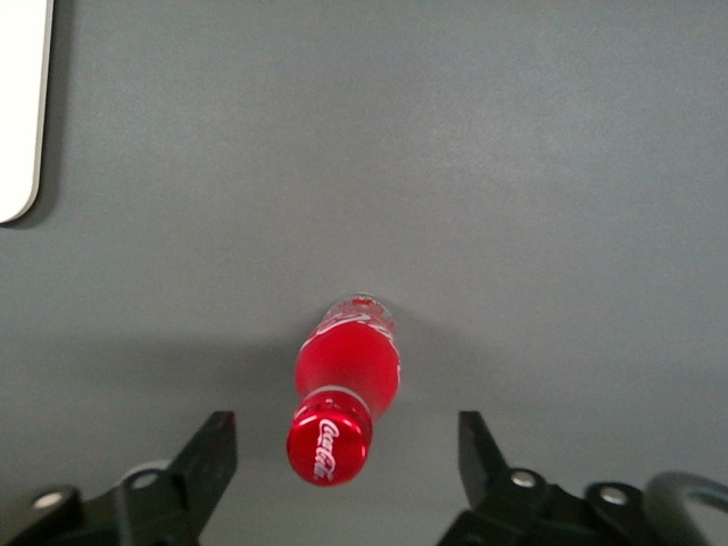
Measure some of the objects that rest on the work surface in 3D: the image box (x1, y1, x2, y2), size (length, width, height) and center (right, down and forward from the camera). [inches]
red Coca-Cola bottle: [287, 293, 399, 486]; [1.7, 1.4, 7.4]; [-0.2, 1.5, 8.9] in

